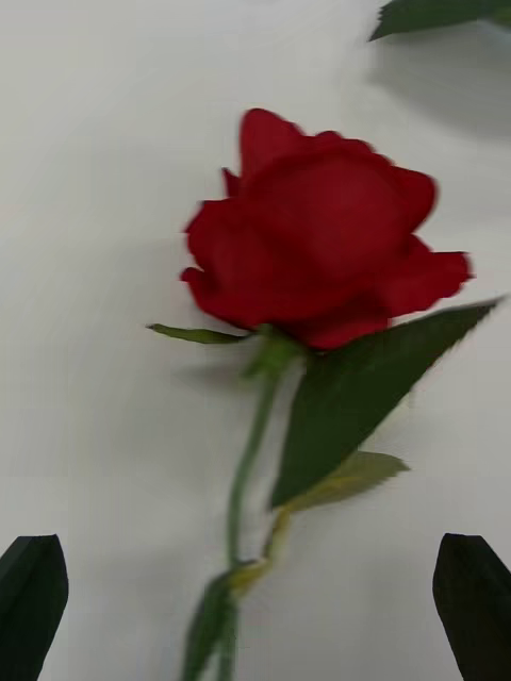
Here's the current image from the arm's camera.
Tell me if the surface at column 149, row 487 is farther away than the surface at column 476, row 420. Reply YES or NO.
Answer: NO.
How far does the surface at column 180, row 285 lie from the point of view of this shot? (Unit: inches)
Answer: Approximately 6.8 inches.
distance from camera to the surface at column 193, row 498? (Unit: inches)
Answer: Approximately 6.4 inches.
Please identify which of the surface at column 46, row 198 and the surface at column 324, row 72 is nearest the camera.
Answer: The surface at column 46, row 198.
